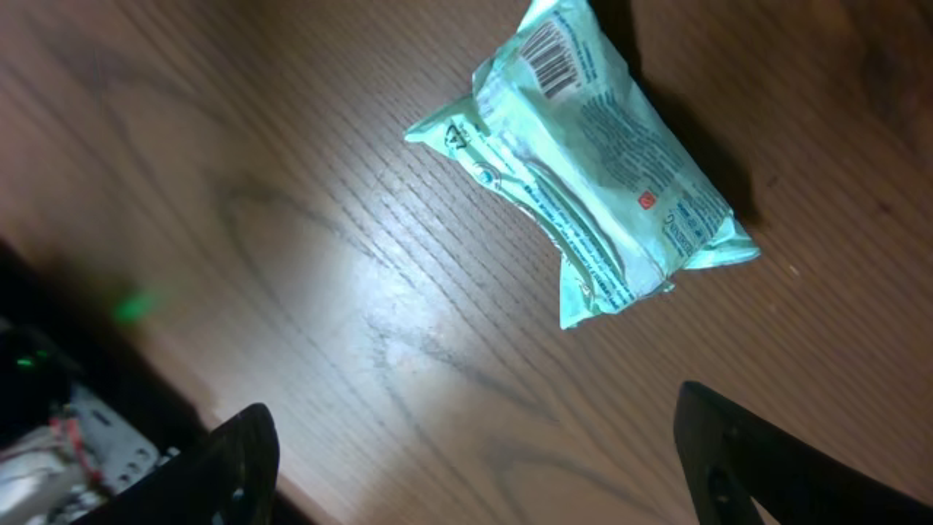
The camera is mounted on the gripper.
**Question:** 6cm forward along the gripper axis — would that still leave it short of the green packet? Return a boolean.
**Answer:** true

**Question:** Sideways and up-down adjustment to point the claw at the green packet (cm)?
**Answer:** 3.1cm to the right / 4.3cm up

